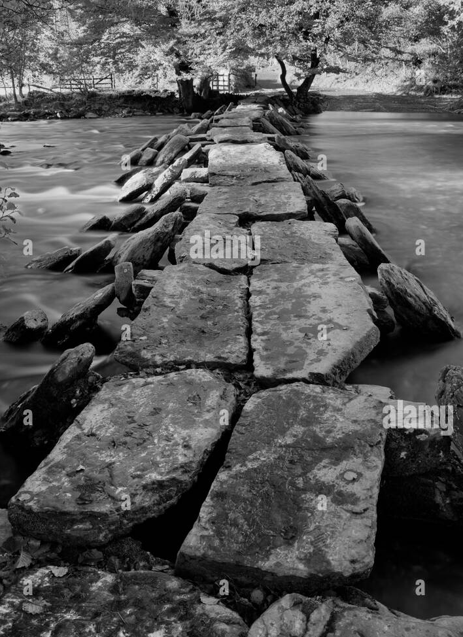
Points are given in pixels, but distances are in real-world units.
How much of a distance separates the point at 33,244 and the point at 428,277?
4646 mm

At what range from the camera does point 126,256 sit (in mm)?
5226

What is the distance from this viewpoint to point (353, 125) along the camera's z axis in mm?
17446

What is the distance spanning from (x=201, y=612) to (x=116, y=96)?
22207 mm

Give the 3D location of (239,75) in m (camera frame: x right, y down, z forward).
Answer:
(0.31, -9.08, 20.40)

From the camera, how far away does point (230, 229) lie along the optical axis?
500 cm

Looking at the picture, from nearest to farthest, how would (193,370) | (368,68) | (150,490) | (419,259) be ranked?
(150,490)
(193,370)
(419,259)
(368,68)

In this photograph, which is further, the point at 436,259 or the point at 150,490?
the point at 436,259

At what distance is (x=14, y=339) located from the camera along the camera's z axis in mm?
4284

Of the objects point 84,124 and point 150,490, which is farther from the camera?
point 84,124

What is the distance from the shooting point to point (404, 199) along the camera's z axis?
8833 mm

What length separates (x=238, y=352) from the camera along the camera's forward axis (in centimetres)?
323

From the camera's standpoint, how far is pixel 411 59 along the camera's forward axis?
2150 centimetres

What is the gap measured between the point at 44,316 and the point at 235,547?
2.95 m

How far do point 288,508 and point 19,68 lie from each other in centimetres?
499

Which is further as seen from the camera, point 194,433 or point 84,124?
point 84,124

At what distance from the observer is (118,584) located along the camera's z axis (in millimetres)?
1928

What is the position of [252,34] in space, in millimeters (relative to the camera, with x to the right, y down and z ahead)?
(574, -7890, 15086)

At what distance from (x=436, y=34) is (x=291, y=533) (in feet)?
69.7

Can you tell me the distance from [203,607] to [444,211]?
24.8 feet

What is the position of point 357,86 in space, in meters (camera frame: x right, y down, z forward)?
(6.15, -11.38, 26.81)

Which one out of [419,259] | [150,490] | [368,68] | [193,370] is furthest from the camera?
[368,68]

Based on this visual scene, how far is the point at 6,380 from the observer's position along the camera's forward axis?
3867 millimetres
